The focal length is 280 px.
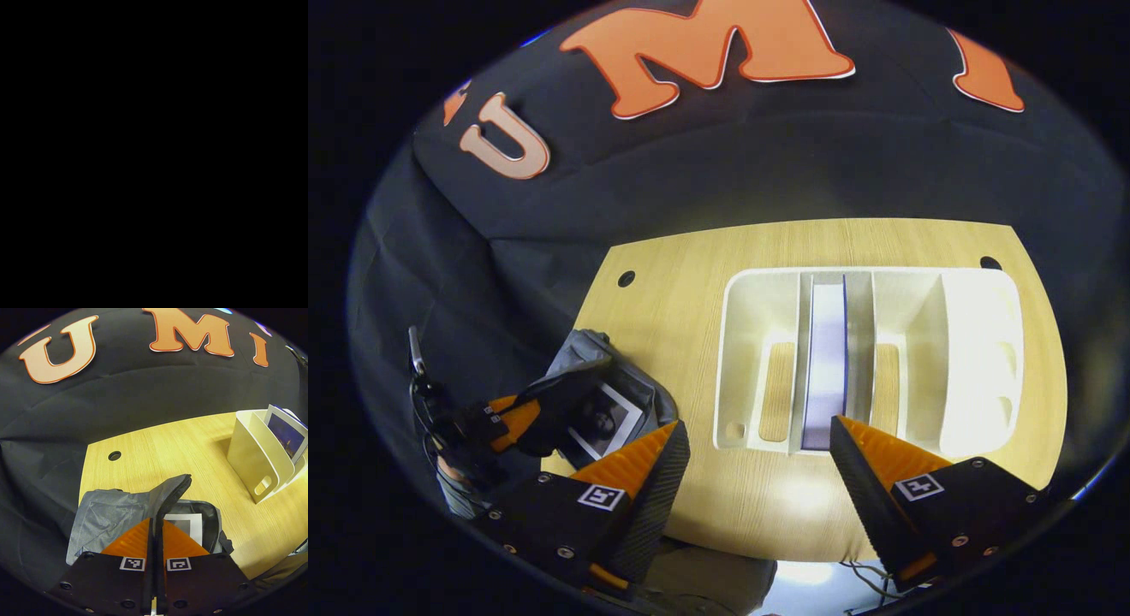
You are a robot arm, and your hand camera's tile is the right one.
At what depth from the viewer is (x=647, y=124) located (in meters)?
0.350

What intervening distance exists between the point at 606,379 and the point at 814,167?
0.597m

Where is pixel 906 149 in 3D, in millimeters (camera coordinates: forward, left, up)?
(298, -292, 300)

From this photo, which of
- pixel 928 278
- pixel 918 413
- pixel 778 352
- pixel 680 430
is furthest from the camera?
pixel 778 352

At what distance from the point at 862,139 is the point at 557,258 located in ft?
2.971

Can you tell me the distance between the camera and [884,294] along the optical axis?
0.285 meters

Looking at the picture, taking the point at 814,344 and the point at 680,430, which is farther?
the point at 814,344

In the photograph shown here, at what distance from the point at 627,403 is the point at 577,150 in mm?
551

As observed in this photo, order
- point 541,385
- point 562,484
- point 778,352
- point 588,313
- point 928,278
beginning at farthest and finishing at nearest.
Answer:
point 588,313 → point 778,352 → point 541,385 → point 928,278 → point 562,484

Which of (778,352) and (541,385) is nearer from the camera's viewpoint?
(541,385)

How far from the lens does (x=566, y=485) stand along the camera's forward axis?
0.067 m

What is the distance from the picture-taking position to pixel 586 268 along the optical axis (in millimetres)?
842

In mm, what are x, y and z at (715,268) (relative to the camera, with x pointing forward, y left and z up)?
(603, 9, 99)

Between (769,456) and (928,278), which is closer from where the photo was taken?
(928,278)

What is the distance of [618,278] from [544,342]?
628 millimetres

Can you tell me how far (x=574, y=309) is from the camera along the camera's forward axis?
96.2cm

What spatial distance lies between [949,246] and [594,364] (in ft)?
2.435

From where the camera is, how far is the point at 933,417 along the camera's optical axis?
0.208 meters

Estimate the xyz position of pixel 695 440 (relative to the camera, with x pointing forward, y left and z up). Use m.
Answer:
(0.417, 0.043, -0.254)

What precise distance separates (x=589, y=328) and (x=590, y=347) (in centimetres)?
12.8

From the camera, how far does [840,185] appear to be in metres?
0.438

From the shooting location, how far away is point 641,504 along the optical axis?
0.070 metres

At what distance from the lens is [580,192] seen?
1.754 feet
